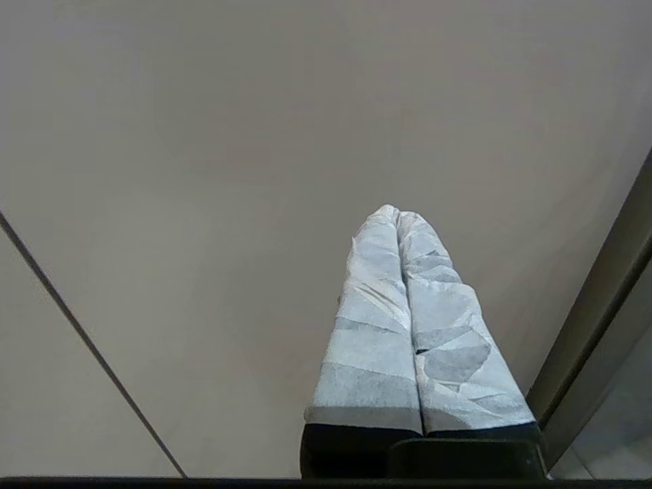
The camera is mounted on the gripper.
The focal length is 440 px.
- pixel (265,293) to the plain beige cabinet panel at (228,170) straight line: 12 cm
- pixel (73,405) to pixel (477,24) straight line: 41 cm
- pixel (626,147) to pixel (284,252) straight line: 33 cm
